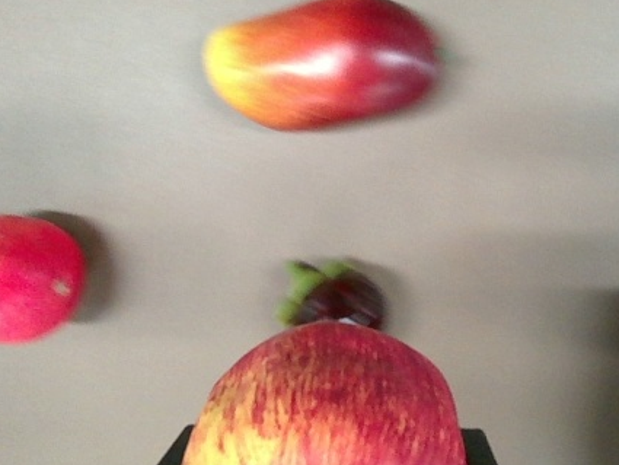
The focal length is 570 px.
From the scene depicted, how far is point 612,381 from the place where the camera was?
1.120ft

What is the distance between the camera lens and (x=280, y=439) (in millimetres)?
116

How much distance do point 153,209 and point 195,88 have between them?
8.0cm

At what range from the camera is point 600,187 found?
1.039 feet

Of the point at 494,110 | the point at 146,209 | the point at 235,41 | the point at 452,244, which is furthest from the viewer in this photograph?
the point at 146,209

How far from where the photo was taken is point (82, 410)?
1.360 ft

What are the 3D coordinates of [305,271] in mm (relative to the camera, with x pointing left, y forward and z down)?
(2, 347, 24)

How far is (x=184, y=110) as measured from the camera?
35.0 cm

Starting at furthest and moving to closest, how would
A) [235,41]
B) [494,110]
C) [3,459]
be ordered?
[3,459] > [494,110] > [235,41]

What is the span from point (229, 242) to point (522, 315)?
0.19 m

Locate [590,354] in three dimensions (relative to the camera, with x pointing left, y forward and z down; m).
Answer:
(-0.179, 0.340, 0.078)

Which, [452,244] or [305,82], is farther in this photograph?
[452,244]

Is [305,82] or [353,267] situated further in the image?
[353,267]

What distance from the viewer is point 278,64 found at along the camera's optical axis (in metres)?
0.28

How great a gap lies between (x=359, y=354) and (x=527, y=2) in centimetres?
25.2

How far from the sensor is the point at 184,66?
0.34 meters

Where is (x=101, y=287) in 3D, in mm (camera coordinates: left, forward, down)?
(137, 388, 37)

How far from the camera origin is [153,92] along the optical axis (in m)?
0.35

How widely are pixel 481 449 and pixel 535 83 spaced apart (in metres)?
0.24

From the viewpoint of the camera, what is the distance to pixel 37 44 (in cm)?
35.6

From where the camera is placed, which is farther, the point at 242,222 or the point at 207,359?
the point at 207,359

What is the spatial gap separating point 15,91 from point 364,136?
0.21 metres
